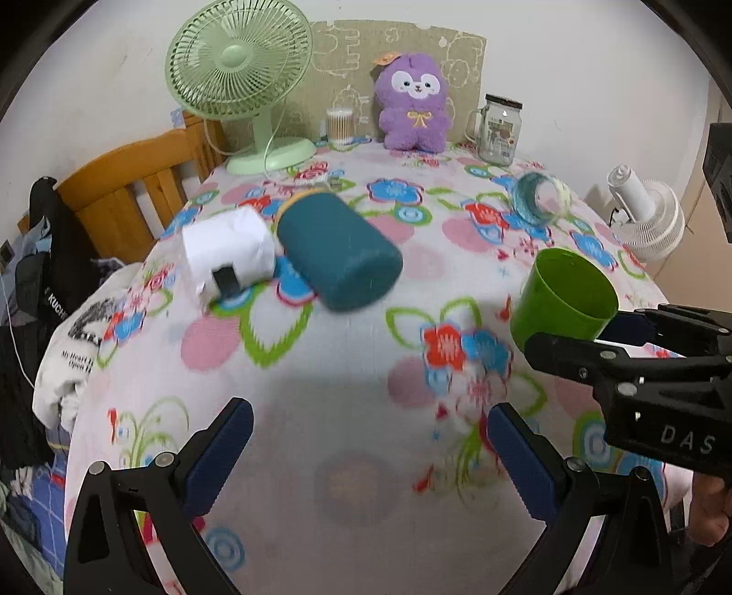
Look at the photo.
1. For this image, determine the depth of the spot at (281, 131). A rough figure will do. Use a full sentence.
By my estimate, the spot at (281, 131) is 49cm from the camera.
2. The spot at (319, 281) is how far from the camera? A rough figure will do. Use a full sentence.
The depth of the spot at (319, 281) is 19cm.
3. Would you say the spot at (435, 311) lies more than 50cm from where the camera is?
no
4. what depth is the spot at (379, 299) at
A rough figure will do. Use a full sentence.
The photo places the spot at (379, 299) at a depth of 22cm.
